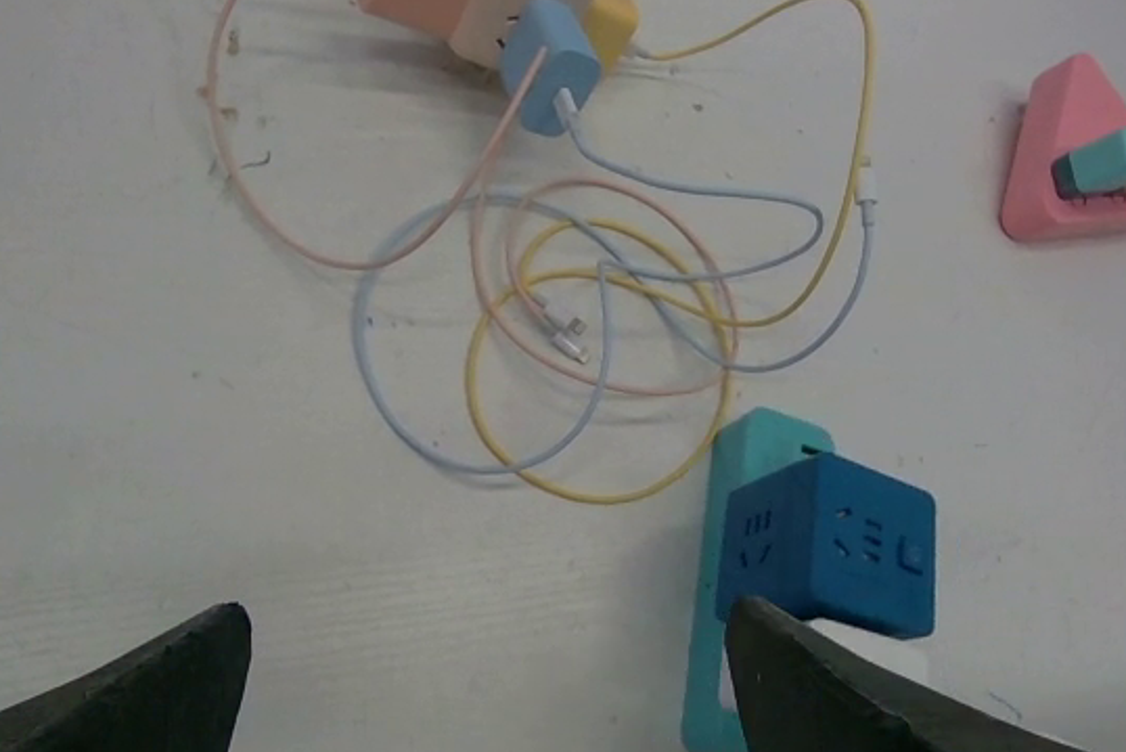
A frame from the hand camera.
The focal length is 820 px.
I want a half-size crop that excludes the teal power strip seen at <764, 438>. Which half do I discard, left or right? right
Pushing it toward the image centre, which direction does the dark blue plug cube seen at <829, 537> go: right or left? left
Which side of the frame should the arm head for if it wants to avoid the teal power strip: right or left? left
